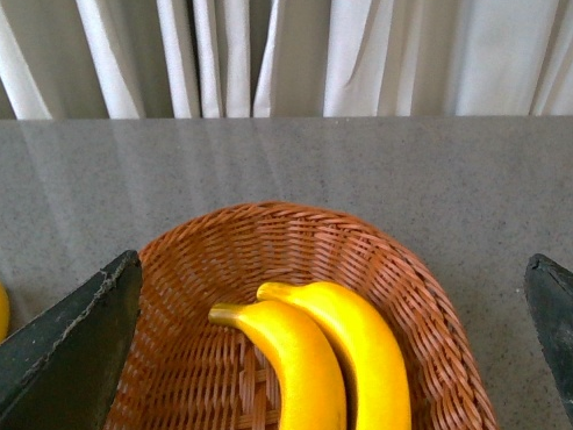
how much to move the arm left or right and up or down so it lines up with the wicker basket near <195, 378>
1: 7 cm left; 21 cm up 2: 7 cm left; 21 cm down 3: 7 cm right; 21 cm up 4: 7 cm right; 21 cm down
-> 2: 7 cm left; 21 cm down
If the end effector travels 5 cm straight along where it's pointed, does it stop short of the wicker basket?
1: Yes 2: No
-> 1: Yes
Checking alignment with the banana near <288, 337>: does the arm go left or right?
1: right 2: left
-> 2: left
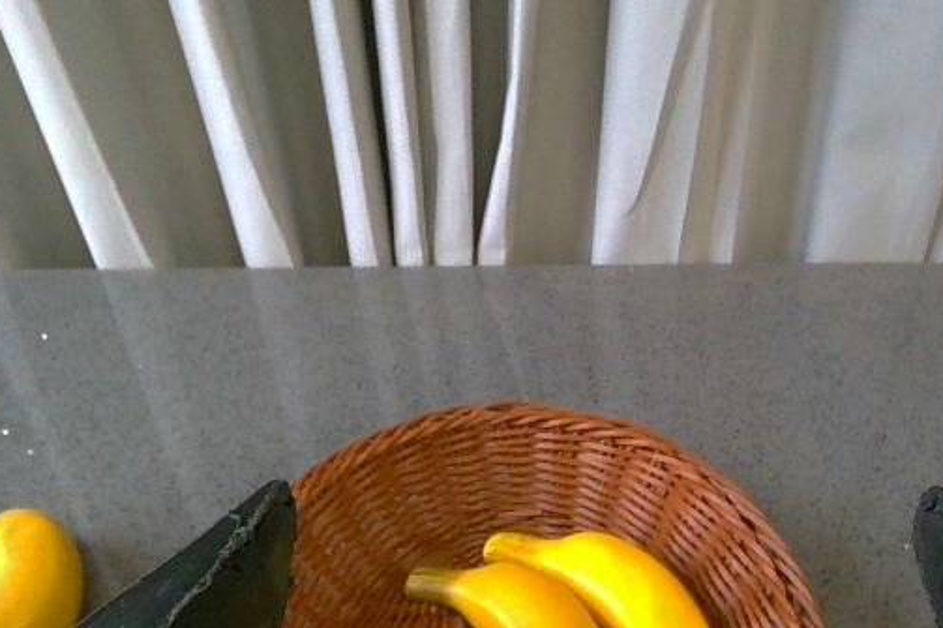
how much to move the arm left or right and up or down so it lines up with the banana near <25, 555>
1: 25 cm left; 19 cm up 2: 25 cm right; 19 cm down 3: 25 cm right; 19 cm up 4: 25 cm left; 19 cm down
-> 4: 25 cm left; 19 cm down
If the end effector travels 11 cm straight along where it's pointed, does it stop short of the banana near <25, 555>?
1: Yes 2: No
-> 1: Yes
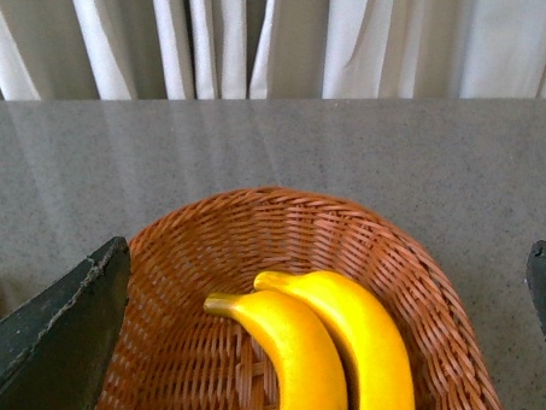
how much to move the arm left or right and up or down so it lines up with the wicker basket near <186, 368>
1: 7 cm right; 21 cm down 2: 7 cm left; 21 cm up 3: 7 cm left; 21 cm down 4: 7 cm right; 21 cm up
-> 3: 7 cm left; 21 cm down
If the end effector travels 8 cm straight along where it's pointed, does it stop short of the wicker basket?
1: No 2: Yes
-> 2: Yes
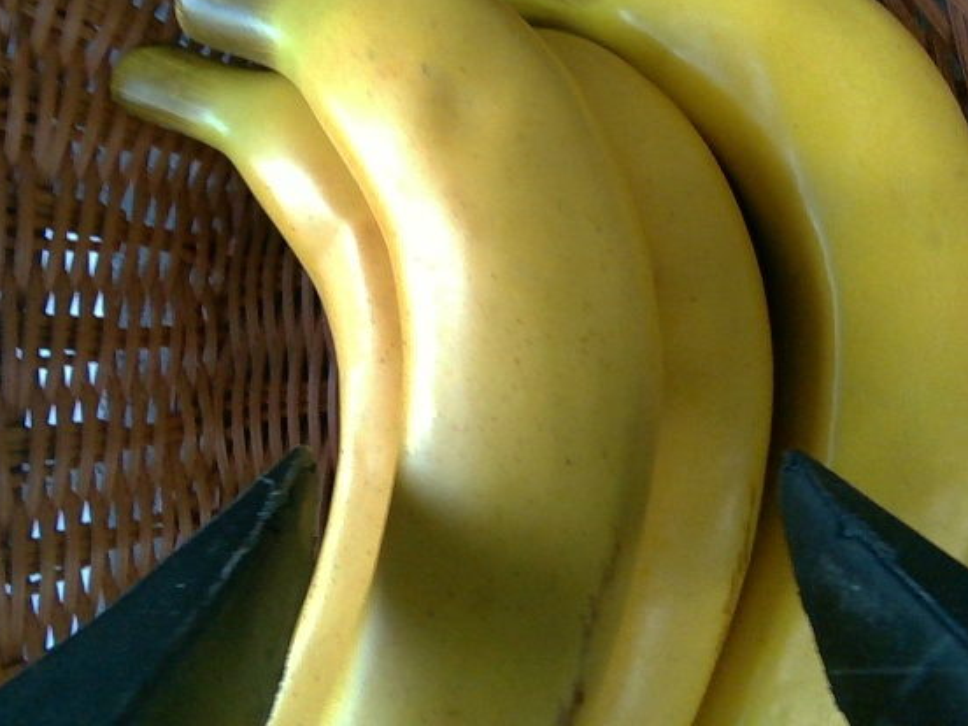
how much to move the arm left or right and up or down so it lines up with the banana near <835, 130>
1: 5 cm left; 4 cm down 2: 5 cm left; 4 cm up 3: 5 cm right; 4 cm up 4: 5 cm right; 4 cm down
-> 3: 5 cm right; 4 cm up
If the end effector travels 2.3 cm straight along where it's pointed, does it stop short of the wicker basket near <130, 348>?
1: No 2: Yes
-> 2: Yes
